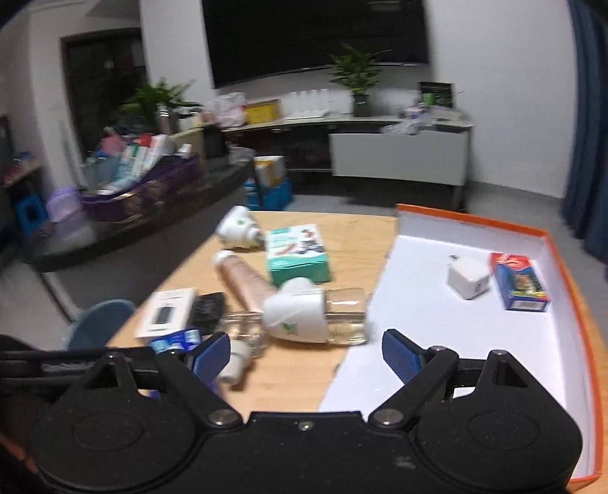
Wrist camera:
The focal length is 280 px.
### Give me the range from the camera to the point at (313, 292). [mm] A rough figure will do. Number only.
242

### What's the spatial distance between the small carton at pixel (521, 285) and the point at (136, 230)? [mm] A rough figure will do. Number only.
575

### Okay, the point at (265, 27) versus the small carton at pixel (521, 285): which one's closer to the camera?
small carton at pixel (521, 285)

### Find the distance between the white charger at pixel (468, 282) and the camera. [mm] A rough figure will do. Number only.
266

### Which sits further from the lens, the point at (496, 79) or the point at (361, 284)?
point at (496, 79)

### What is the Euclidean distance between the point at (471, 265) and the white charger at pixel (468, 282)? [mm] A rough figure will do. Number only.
26

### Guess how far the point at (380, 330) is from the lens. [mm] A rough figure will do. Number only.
264

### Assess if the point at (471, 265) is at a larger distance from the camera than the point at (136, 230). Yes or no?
no

